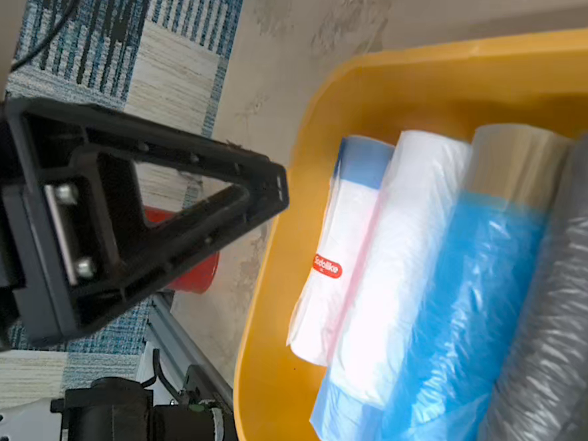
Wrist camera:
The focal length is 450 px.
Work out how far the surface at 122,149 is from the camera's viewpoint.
~145 millimetres
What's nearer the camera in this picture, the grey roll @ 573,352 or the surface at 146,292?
the grey roll @ 573,352
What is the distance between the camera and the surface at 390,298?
~200 millimetres
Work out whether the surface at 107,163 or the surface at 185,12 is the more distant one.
the surface at 185,12
